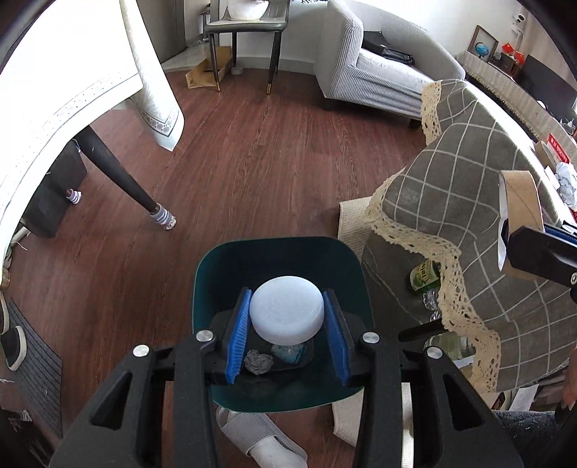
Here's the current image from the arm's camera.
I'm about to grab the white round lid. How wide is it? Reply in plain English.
About 1.5 in across.
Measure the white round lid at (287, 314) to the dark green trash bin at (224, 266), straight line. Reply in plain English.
Estimated: 9.4 in.
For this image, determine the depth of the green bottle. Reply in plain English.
I'd say 15.1 in.
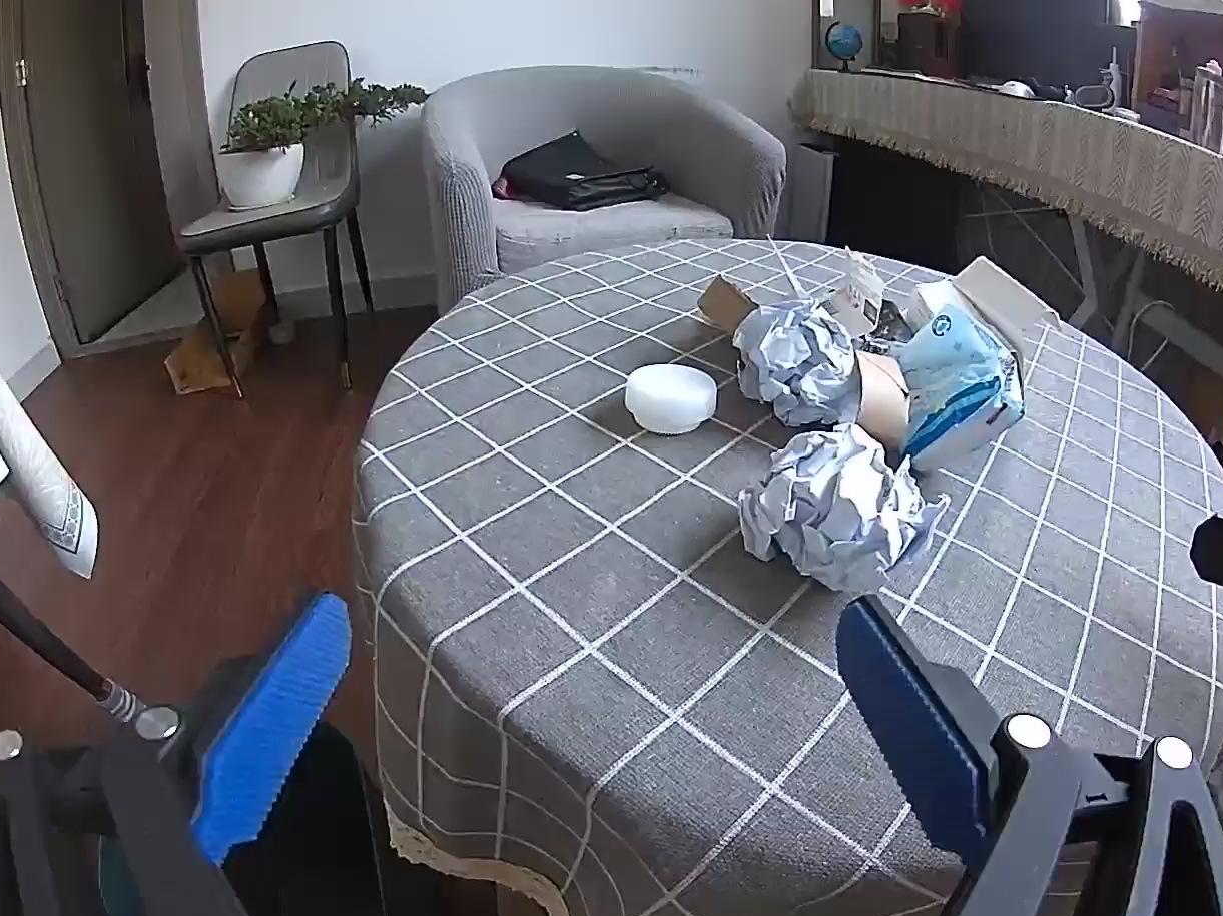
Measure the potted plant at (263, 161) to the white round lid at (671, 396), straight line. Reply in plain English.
Estimated: 52.3 in.
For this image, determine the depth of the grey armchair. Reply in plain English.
I'd say 54.6 in.
